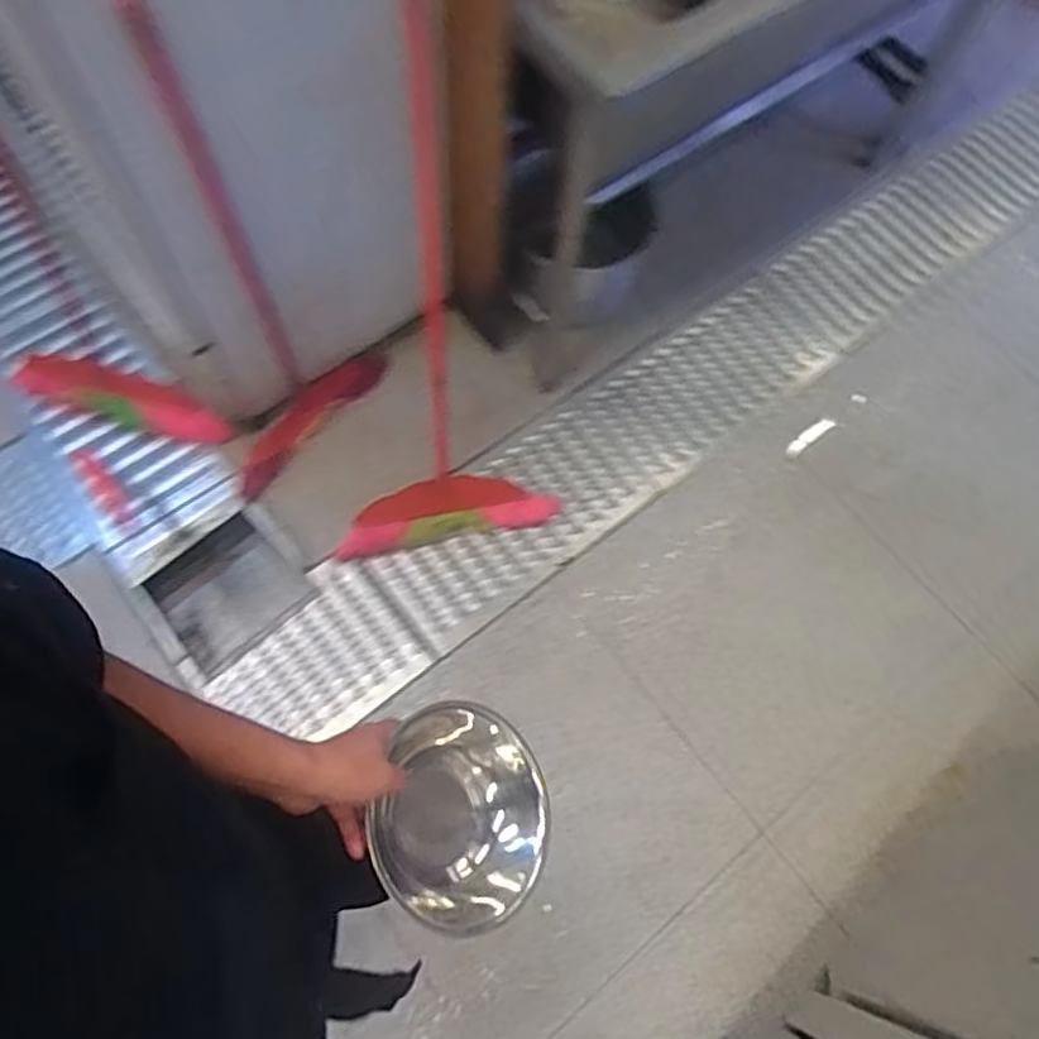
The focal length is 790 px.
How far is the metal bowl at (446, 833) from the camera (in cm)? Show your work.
Edge pixels: (458, 700), (458, 937)
True size ≈ 21.2 cm
Size in the image = 937 − 700 = 237 px
Depth = focal length × true size / size in the image = 790 × 21.2 / 237 = 70.7 cm
